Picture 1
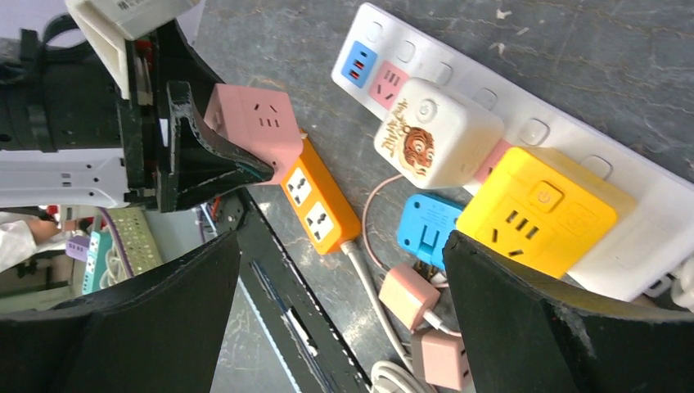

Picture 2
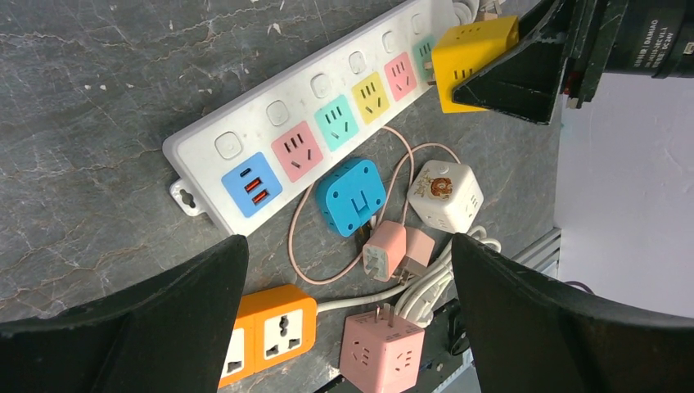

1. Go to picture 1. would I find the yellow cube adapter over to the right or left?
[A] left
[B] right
B
